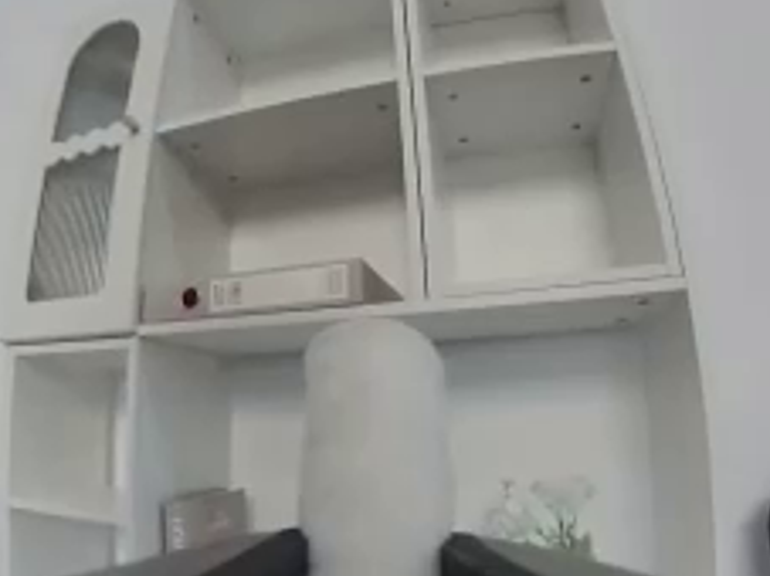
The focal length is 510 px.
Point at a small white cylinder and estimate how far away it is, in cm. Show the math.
Pixel: (371, 516)
Endpoints: (299, 527), (449, 530)
Apparent size = √((449 - 299)² + (530 - 527)²) = 150 px
True size ≈ 3.2 cm
Depth = focal length × true size / apparent size = 510 × 3.2 / 150 = 10.9 cm
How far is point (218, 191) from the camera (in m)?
0.950
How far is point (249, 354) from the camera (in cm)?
89.2
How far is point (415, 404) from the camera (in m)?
0.114
